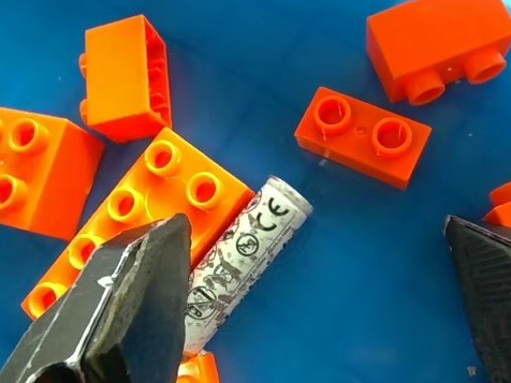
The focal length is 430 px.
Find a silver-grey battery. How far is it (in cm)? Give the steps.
Location: (246, 249)
Endpoints: (210, 248), (254, 283)
Span in the image = sqrt((254 - 210)**2 + (283 - 248)**2) = 56 px
True span ~ 1.4 cm
Depth = focal length * true span / span in the image = 430 * 1.4 / 56 = 10.8 cm
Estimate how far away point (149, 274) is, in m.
0.072
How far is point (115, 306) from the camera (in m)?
0.063
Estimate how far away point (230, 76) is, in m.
0.123
